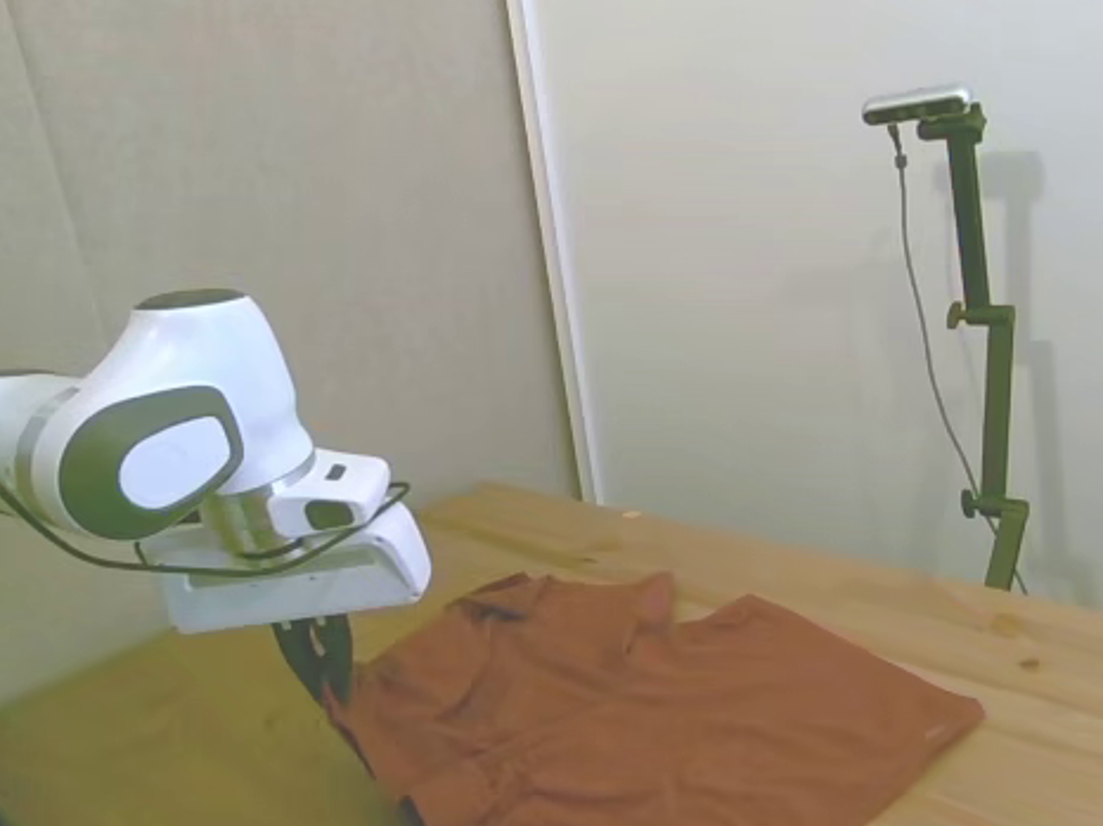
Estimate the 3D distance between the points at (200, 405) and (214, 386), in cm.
2.1
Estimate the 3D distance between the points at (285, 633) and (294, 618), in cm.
1.6
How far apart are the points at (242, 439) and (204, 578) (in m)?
0.15
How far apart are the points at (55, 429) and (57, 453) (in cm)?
1.7
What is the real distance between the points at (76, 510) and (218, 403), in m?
0.10
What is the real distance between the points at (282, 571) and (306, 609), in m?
0.04
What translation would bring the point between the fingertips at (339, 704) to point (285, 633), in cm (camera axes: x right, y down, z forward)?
-3.0, -6.8, -3.9
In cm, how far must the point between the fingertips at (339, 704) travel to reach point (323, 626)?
8.5
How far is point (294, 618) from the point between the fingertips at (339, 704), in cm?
9.3
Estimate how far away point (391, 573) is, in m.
0.69
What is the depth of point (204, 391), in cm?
58.9
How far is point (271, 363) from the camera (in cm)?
63.7
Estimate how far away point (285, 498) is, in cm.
64.6
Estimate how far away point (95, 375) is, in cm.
57.6
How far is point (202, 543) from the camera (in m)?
0.69
